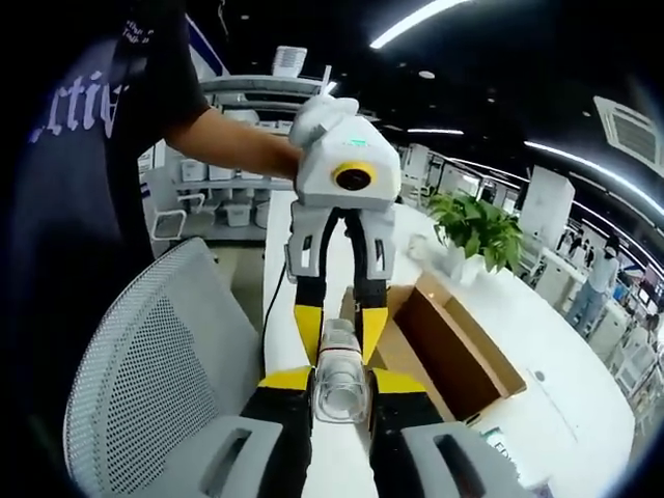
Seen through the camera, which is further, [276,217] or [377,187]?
[276,217]

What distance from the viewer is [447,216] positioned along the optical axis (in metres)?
0.645

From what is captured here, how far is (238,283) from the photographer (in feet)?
5.725

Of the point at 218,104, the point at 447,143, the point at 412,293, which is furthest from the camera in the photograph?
the point at 447,143

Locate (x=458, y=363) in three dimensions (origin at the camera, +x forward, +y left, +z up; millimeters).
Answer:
(303, -191, -161)

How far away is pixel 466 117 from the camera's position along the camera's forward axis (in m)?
3.206

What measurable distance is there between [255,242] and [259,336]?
2.245m

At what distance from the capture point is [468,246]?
0.555 metres

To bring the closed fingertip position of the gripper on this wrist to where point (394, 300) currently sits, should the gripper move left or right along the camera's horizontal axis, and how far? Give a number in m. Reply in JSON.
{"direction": "right", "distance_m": 0.096}

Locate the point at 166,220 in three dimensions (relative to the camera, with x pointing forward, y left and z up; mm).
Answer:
(1422, 1534, 407)

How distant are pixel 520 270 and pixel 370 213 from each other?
353.4 cm

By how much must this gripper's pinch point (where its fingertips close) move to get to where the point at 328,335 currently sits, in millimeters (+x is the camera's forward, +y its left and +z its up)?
(23, 22, 7)

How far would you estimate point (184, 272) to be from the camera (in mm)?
204

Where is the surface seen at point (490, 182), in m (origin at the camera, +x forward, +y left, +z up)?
(4.515, -3.884, 2.243)

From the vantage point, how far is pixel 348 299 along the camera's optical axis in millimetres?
390

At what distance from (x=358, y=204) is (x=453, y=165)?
633.7 cm

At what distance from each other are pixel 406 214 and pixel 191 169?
6.649ft

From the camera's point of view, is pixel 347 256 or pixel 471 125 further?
pixel 471 125

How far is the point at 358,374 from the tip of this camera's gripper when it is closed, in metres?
0.024

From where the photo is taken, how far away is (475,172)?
15.373 feet

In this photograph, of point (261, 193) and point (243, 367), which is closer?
point (243, 367)

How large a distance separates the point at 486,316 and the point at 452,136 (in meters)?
6.007

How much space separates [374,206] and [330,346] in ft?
0.367

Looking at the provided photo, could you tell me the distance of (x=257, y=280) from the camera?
185.0 cm

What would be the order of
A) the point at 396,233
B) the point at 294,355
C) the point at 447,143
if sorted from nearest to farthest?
1. the point at 294,355
2. the point at 396,233
3. the point at 447,143

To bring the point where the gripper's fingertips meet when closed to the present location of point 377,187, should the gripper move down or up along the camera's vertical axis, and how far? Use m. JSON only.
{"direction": "up", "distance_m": 0.112}

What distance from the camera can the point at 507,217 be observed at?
1.846 feet
